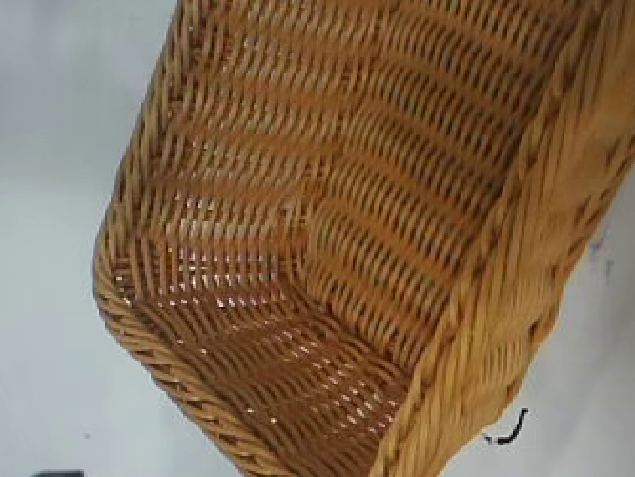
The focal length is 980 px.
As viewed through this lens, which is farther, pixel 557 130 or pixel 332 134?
pixel 332 134

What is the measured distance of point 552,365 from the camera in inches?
13.85

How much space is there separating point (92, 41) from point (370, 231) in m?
0.250

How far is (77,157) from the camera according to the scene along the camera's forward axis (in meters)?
0.593

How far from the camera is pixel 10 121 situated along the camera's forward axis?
651mm

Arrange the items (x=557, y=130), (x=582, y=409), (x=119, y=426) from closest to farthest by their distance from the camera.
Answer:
(x=557, y=130), (x=582, y=409), (x=119, y=426)

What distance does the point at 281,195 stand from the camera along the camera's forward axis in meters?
0.431

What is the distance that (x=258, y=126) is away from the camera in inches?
16.09

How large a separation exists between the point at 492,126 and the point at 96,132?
0.284 m

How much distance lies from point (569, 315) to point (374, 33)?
145 mm

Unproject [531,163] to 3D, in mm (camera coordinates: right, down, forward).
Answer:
(59, -21, 265)

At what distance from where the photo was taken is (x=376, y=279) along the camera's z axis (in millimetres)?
408

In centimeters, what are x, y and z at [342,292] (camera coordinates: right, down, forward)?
(1.1, 2.4, 42.4)

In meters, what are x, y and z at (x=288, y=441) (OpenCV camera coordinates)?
(-0.010, 0.073, 0.346)

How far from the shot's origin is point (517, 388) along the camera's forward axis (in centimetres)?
35.0

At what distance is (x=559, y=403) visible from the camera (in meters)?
0.349

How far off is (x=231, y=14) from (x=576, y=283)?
0.538 ft

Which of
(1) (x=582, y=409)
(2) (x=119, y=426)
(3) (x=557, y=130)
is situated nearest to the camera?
(3) (x=557, y=130)

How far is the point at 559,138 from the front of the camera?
25.4 centimetres

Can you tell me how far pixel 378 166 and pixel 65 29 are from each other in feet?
0.897

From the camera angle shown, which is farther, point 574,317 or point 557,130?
point 574,317

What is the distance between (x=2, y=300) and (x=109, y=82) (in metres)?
0.174

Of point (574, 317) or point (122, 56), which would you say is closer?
point (574, 317)
